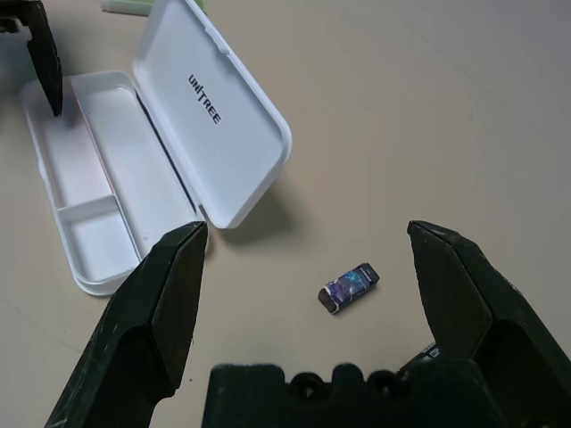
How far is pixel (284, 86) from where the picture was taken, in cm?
Its depth is about 36.8 centimeters.
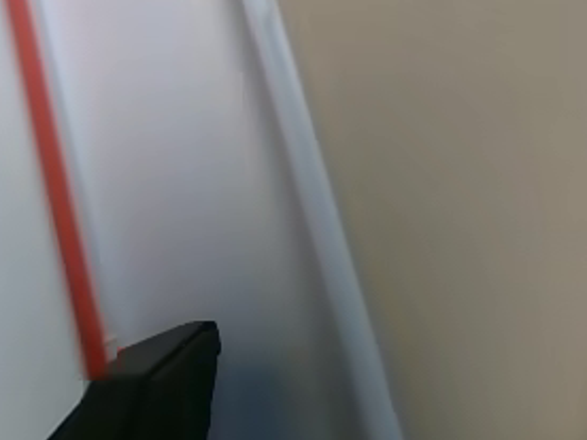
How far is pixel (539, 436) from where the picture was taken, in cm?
Its depth is about 11.3 centimeters.
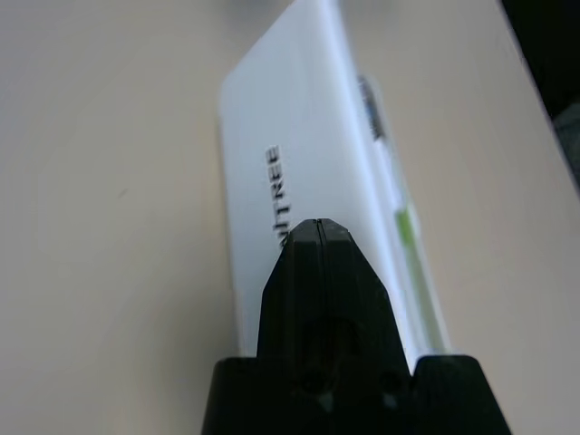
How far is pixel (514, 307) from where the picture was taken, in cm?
Its depth is about 17.1 centimeters.
